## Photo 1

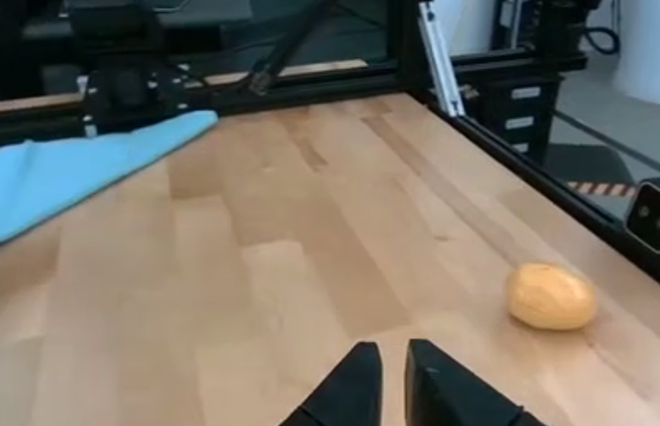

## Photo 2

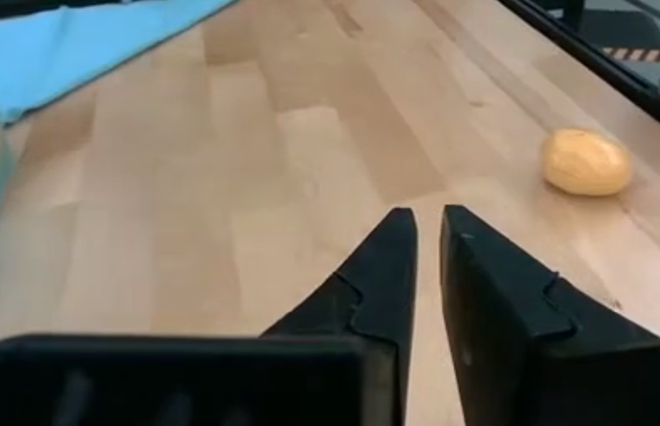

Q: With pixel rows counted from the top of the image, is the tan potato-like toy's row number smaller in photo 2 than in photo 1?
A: Yes.
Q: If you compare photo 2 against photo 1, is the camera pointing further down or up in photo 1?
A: Up.
